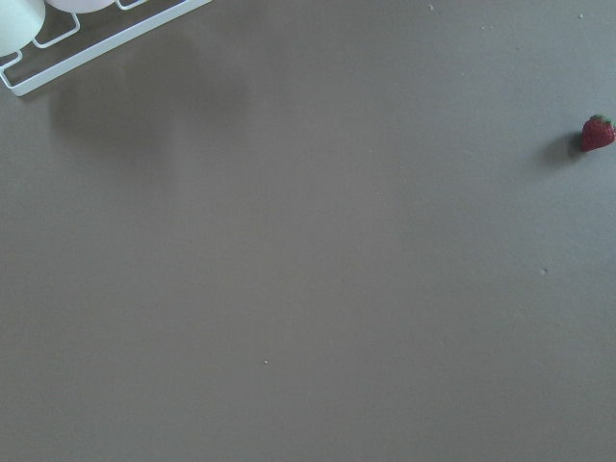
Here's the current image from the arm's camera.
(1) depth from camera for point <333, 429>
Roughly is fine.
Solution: around 39 cm
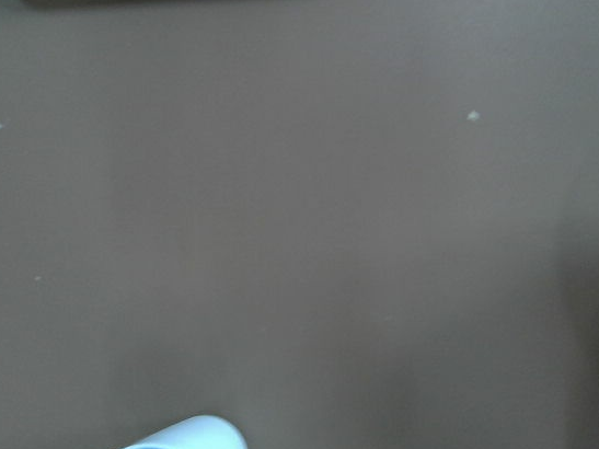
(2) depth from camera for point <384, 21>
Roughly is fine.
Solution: around 33 cm
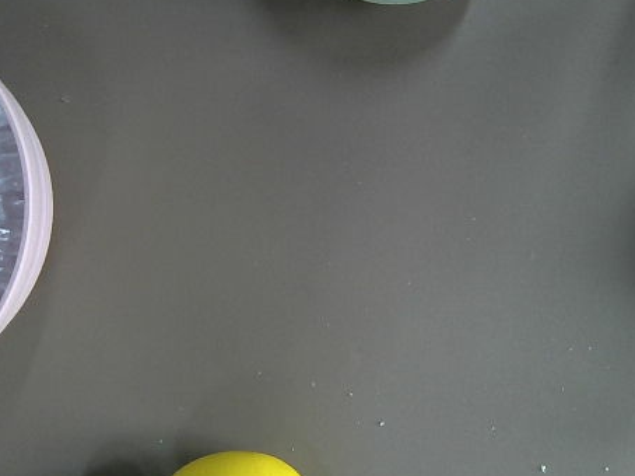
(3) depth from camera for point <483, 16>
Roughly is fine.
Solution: around 39 cm
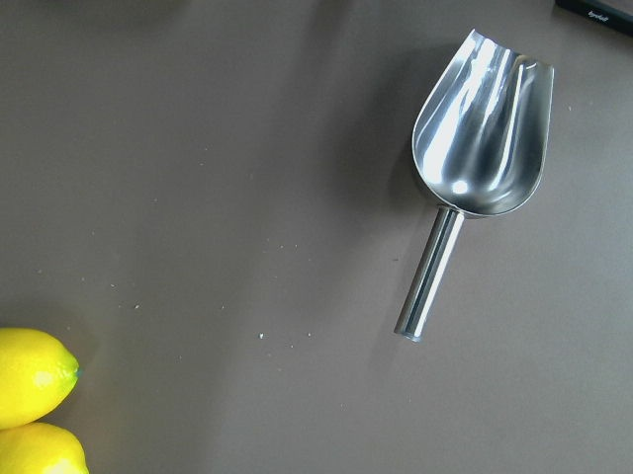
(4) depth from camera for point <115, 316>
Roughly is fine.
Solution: around 35 cm
